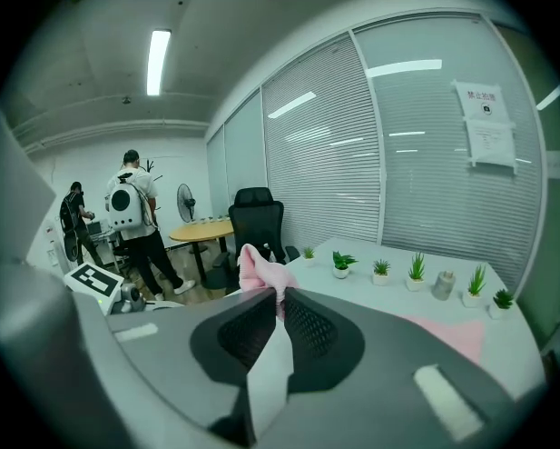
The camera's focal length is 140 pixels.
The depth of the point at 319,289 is 45.2 centimetres.
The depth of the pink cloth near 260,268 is 11.7 centimetres.
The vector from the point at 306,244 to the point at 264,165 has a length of 93.5 centimetres.
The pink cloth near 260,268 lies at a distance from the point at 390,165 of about 92.7 centimetres.
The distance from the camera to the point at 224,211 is 254.6 centimetres.
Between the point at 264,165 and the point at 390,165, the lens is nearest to the point at 390,165.
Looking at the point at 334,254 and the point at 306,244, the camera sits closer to the point at 334,254.
